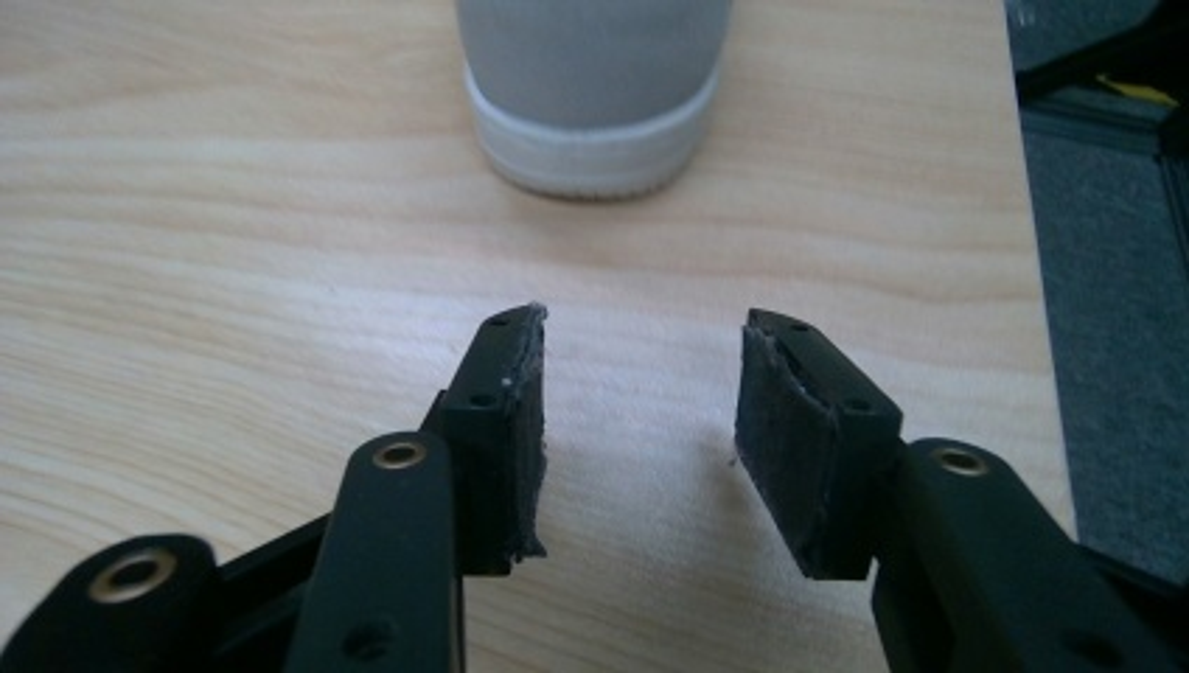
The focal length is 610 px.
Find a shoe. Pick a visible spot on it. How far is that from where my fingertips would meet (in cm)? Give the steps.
Where the fingertips would meet: pixel (641, 371), depth ≈ 11.2 cm
Shoe: pixel (593, 71), depth ≈ 11.8 cm
Ahead = object depth − fingertip depth = 11.8 − 11.2 = 0.6 cm
Right of the fingertips ≈ -0.9 cm
Down from the fingertips ≈ -5.8 cm
Total distance = √(ahead² + right² + down²) = √(0.6² + (-0.9)² + (-5.8)²) = 5.9 cm
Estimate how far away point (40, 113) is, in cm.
17.0
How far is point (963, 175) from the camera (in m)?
0.152
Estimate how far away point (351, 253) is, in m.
0.143
